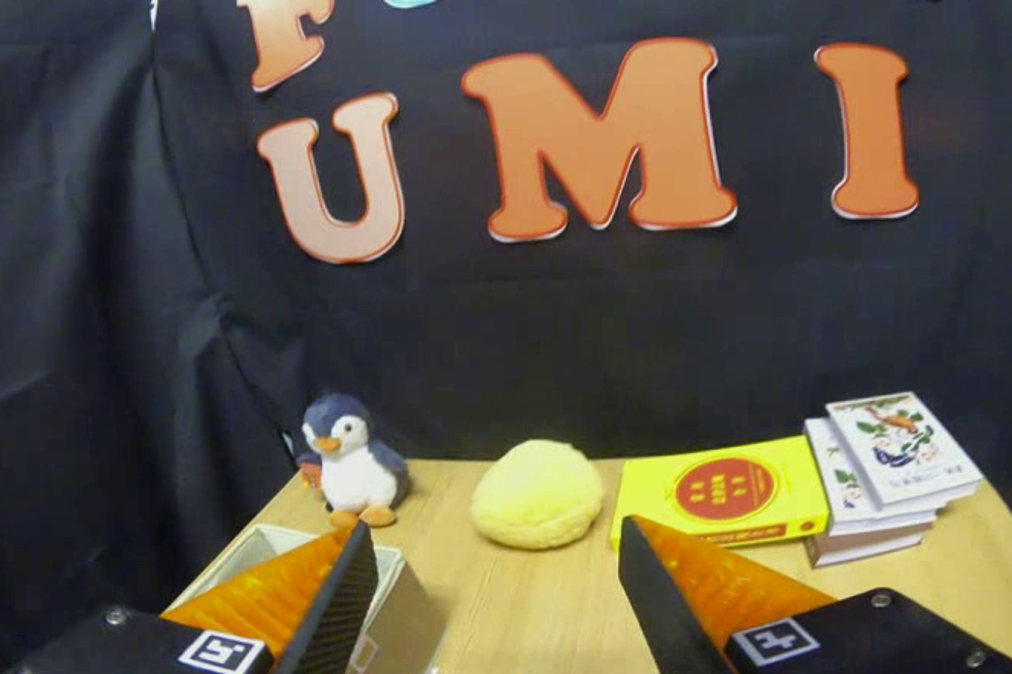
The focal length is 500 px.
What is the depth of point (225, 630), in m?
0.077
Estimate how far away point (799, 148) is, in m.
0.571
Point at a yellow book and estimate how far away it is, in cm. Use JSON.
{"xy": [741, 493], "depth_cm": 53.9}
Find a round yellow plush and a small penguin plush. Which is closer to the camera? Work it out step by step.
Round yellow plush: at (536, 497), depth ≈ 55.9 cm
Small penguin plush: at (360, 478), depth ≈ 67.4 cm
Compare the depths: 55.9 < 67.4
Closer: round yellow plush
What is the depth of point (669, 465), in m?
0.638
